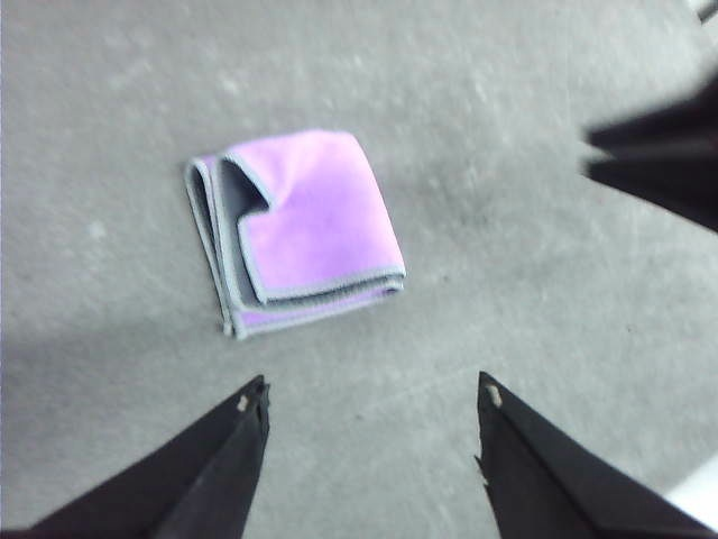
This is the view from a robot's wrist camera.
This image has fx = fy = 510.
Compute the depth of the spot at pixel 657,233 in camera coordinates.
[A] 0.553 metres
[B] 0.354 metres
[A] 0.553 metres
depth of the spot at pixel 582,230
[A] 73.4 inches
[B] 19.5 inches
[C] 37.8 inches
[B] 19.5 inches
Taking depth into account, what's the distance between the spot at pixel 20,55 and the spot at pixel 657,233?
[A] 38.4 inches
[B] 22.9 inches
[B] 22.9 inches
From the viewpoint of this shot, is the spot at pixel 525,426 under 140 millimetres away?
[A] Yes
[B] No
[A] Yes
